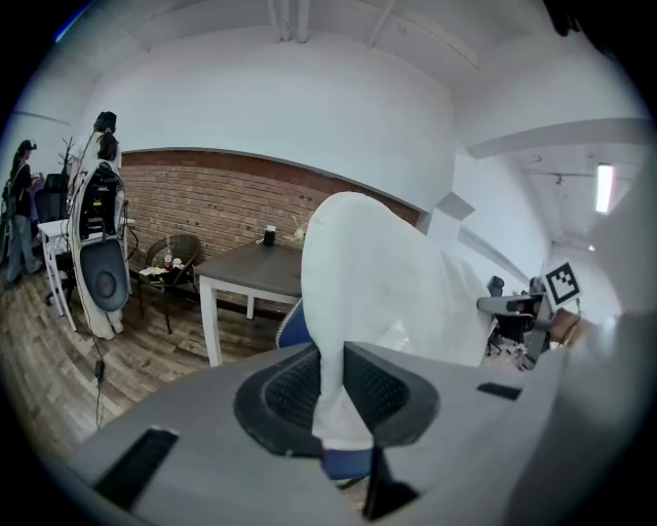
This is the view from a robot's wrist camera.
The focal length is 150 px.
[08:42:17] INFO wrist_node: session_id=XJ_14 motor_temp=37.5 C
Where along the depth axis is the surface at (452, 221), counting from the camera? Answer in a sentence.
The surface at (452, 221) has a depth from the camera of 1269 millimetres.

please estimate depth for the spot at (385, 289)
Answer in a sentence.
The distance between the lens and the spot at (385, 289) is 151 millimetres.

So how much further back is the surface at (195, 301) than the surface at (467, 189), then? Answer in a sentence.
The surface at (195, 301) is farther from the camera than the surface at (467, 189) by 221 millimetres.

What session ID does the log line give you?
XJ_14

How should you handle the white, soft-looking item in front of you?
Grip it gently by an edge and move it slowly so that it doesn't snag or drag on anything nearby.

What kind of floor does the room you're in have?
Wood-look plank flooring

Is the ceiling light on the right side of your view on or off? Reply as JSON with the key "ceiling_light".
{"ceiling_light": "on"}

